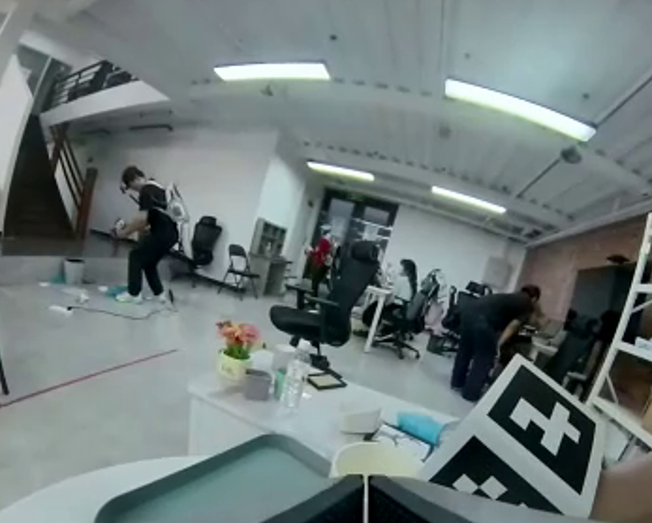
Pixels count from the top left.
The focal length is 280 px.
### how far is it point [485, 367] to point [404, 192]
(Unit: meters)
Approximately 3.38 metres

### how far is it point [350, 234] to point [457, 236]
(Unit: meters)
Approximately 1.85 metres

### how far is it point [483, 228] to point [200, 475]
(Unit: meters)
Approximately 5.27 metres

